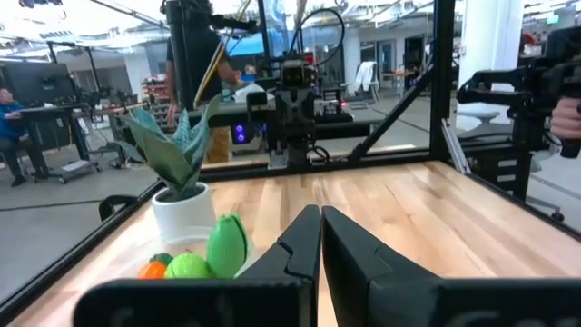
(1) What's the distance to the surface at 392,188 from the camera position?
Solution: 22.9 inches
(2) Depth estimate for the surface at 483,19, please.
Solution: 118.2 inches
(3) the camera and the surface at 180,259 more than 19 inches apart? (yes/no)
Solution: no
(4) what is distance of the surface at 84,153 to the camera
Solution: 134.4 inches
